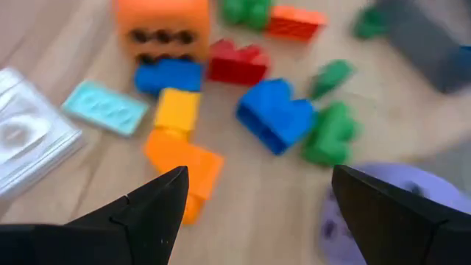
Ignore everything else; how wide is the yellow block near (179, 102) in cm?
3.4 cm
From the camera's point of view, is the orange block near (296, 23) or the yellow block near (179, 102) farther away?
The orange block
Find the real distance, not the image one, between the orange block near (296, 23) and the yellow block near (179, 102). (Unit: cm)
18.2 cm
